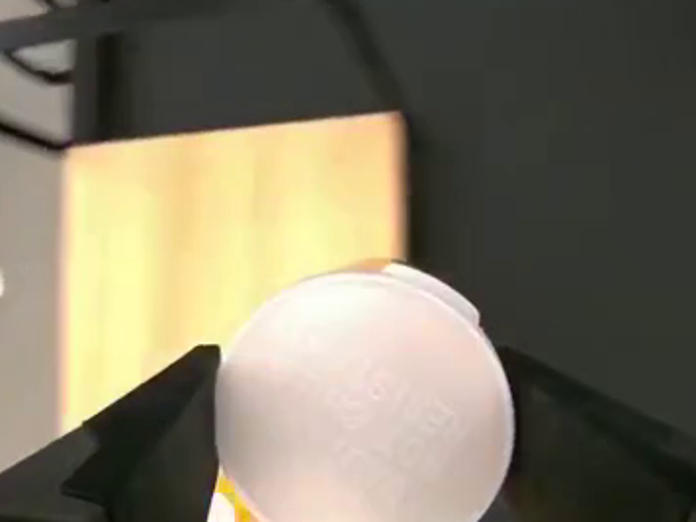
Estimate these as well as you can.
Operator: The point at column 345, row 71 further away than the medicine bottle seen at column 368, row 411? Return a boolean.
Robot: True
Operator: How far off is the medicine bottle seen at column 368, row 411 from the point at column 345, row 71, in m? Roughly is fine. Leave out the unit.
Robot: 0.30
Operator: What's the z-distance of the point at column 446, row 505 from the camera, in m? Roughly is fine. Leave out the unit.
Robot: 0.09
